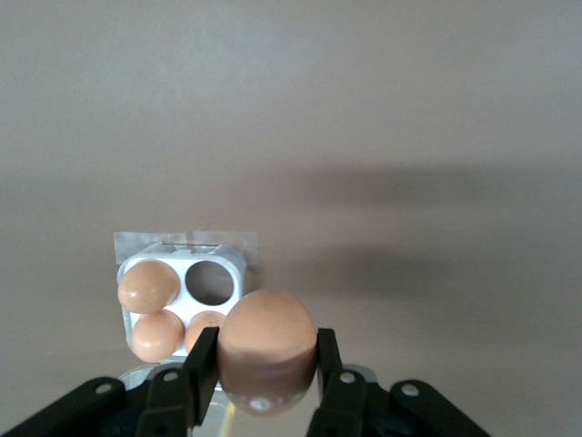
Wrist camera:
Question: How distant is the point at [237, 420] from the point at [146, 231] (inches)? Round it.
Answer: That's roughly 9 inches.

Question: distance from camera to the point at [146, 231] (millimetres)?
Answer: Around 313 millimetres.

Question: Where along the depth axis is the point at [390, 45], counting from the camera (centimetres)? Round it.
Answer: Depth: 26 centimetres.

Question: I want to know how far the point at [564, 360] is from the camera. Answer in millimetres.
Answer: I'd estimate 322 millimetres.

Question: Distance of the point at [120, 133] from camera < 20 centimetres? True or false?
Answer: false

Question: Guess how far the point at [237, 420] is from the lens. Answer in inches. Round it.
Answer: Somewhere near 14 inches.

